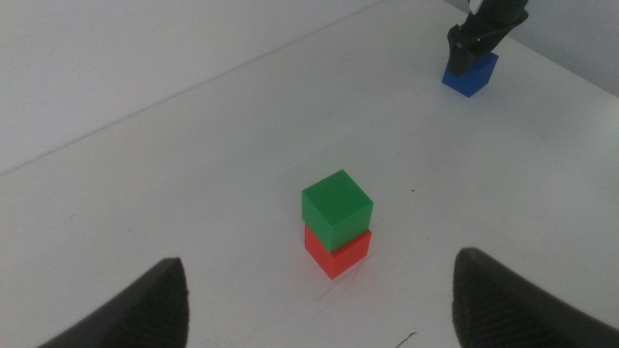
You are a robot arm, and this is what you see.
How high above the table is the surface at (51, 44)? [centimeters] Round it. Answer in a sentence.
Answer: It's 15 cm up.
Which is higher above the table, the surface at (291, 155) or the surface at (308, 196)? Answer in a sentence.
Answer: It's the surface at (308, 196).
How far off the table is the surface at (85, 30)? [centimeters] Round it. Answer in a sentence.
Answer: It's 16 cm up.
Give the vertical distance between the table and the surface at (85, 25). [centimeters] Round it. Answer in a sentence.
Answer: It's 16 cm up.
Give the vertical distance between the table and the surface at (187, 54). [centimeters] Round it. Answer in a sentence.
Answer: Its height is 7 cm.
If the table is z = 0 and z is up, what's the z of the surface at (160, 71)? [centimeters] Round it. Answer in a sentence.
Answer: It's 7 cm up.
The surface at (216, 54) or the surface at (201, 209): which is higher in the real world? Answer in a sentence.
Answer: It's the surface at (216, 54).
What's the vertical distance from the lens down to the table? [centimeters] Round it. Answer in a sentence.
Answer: It's 45 cm up.
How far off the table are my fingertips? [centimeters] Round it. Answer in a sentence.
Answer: The drop is 34 cm.
